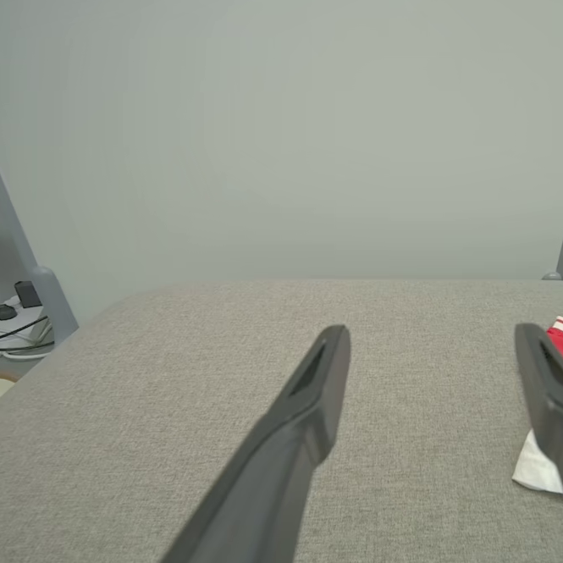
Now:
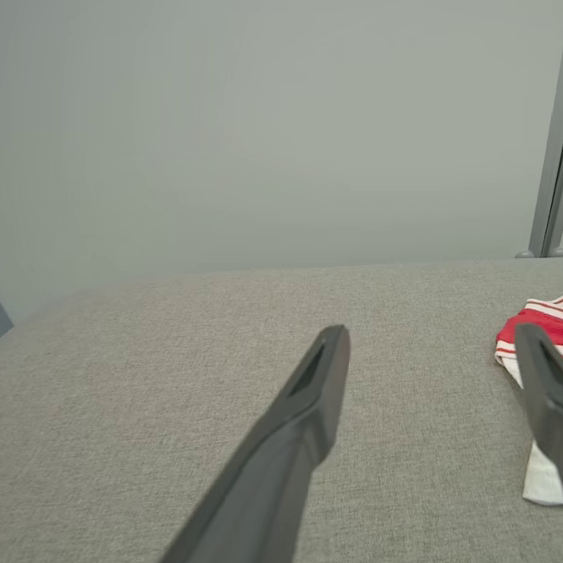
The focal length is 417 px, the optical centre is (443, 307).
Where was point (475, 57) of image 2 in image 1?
[514, 91]
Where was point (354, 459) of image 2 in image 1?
[398, 449]
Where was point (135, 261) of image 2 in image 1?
[190, 264]
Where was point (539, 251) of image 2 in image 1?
out of view
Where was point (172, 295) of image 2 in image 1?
[234, 298]
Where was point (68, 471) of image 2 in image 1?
[155, 442]
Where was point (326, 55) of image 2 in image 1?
[377, 85]
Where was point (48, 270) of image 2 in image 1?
[111, 268]
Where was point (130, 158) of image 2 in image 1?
[195, 171]
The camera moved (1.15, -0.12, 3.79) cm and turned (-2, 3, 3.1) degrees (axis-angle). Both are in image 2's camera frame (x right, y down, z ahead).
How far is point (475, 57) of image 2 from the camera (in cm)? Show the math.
In image 1: (514, 91)
Lens distortion: small
Without the rotation = (514, 91) rotated by (2, -3, -3.1) degrees = (481, 71)
Shift in y = 71 − 57 = 14 px
Pixels from centre = 71 − 307 = -236 px
Depth = (focal length × move down − pixels from centre × move ahead) ÷ shift = (417 × (-0.12) − (-236) × 3.79) ÷ 14 = (-50.04 − (-894.44)) ÷ 14 = 844.4 ÷ 14 = 60.3 cm
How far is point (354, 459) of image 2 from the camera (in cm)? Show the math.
In image 1: (398, 449)
Lens distortion: small
Without the rotation = (398, 449) rotated by (2, -3, -3.1) degrees = (384, 437)
Shift in x = 384 − 354 = 30 px
Pixels from centre = 384 − 443 = -59 px
Depth = (focal length × move right − pixels from centre × move ahead) ÷ shift = (417 × 1.15 − (-59) × 3.79) ÷ 30 = (479.55 − (-223.61)) ÷ 30 = 703.16 ÷ 30 = 23.4 cm
